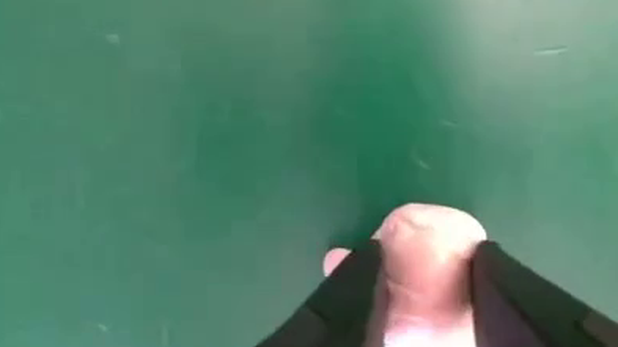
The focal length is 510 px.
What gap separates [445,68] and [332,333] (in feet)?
0.22

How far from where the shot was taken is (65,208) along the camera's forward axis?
0.432ft

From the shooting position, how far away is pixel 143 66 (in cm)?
11.8

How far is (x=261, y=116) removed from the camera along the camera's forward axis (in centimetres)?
11.8

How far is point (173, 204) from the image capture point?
5.02 inches

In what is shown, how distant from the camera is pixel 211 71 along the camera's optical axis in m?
0.12

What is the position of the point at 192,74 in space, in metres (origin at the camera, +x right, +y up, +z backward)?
(-0.025, 0.022, -0.117)

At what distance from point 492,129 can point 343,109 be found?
0.113 ft

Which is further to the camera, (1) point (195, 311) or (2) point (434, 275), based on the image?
(1) point (195, 311)

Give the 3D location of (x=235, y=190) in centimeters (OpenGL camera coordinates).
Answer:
(-1.7, -0.4, -12.4)

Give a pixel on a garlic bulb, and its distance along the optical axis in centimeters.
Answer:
(425, 258), 10.3 centimeters

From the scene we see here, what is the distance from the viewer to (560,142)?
11.0 cm

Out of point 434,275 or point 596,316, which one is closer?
point 596,316

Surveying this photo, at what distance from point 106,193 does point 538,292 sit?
0.10m

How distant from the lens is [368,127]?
0.379 feet

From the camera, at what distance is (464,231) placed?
0.346 feet

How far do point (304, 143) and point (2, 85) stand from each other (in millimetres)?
68
